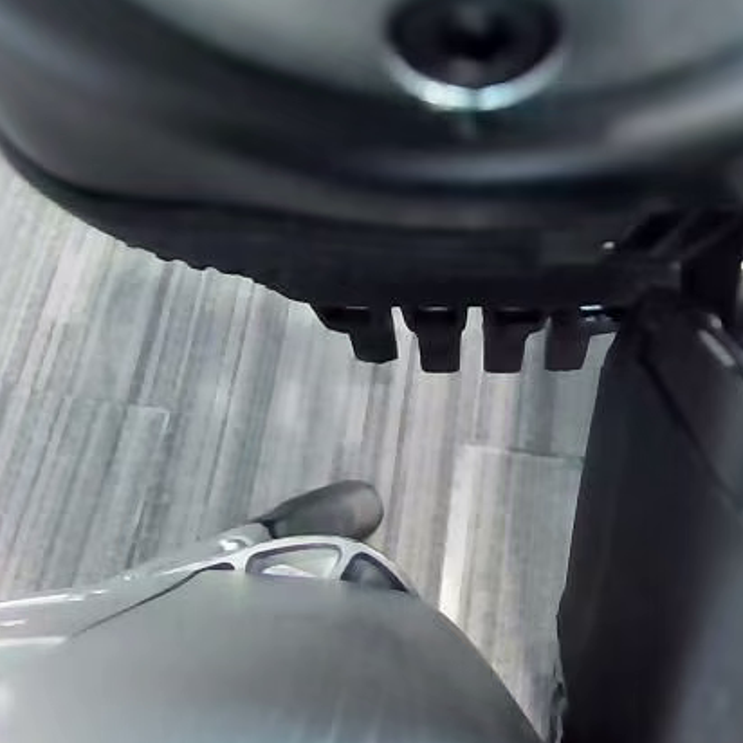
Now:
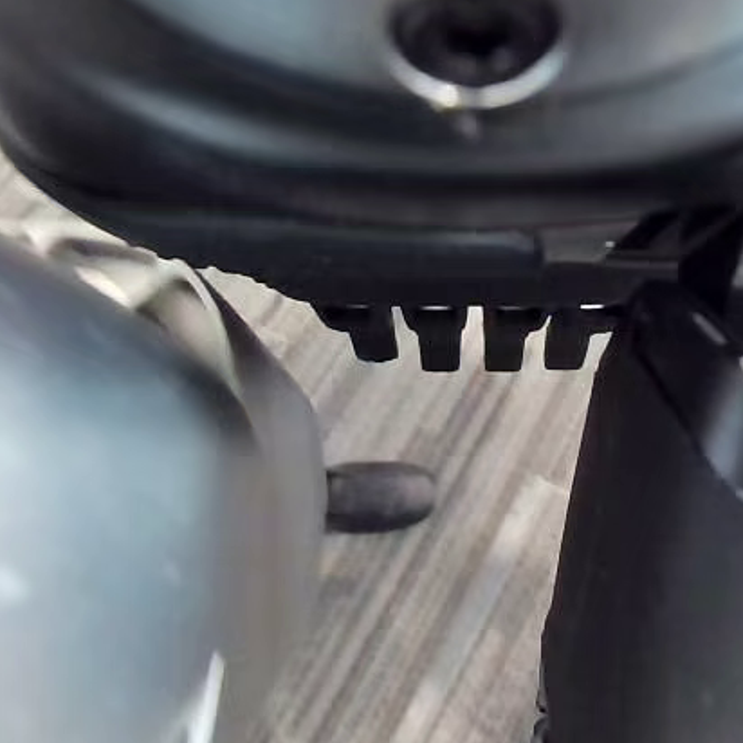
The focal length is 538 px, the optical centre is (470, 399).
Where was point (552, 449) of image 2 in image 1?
[468, 416]
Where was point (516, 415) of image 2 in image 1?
[425, 398]
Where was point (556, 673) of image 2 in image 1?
on the gripper
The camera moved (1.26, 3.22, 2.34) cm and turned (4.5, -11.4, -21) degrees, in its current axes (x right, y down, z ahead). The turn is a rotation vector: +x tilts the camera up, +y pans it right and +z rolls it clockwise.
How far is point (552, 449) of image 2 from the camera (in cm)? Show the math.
Same point in image 1: (468, 416)
Lens distortion: small
With the camera's turn undone = (468, 416) rotated by (-4.5, 11.4, 21) degrees = (560, 476)
Disparity in y = 476 − 449 = 27 px
Pixels from centre = 476 − 399 = 77 px
Depth = (focal length × move down − pixels from centre × move ahead) ÷ disparity = (538 × 3.22 − 77 × 2.34) ÷ 27 = (1732.36 − 180.18) ÷ 27 = 1552.18 ÷ 27 = 57.5 cm
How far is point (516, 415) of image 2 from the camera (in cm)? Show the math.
Same point in image 1: (425, 398)
Lens distortion: small
With the camera's turn undone = (425, 398) rotated by (-4.5, 11.4, 21) degrees = (526, 443)
Disparity in y = 443 − 415 = 28 px
Pixels from centre = 443 − 399 = 44 px
Depth = (focal length × move down − pixels from centre × move ahead) ÷ disparity = (538 × 3.22 − 44 × 2.34) ÷ 28 = (1732.36 − 102.96) ÷ 28 = 1629.4 ÷ 28 = 58.2 cm
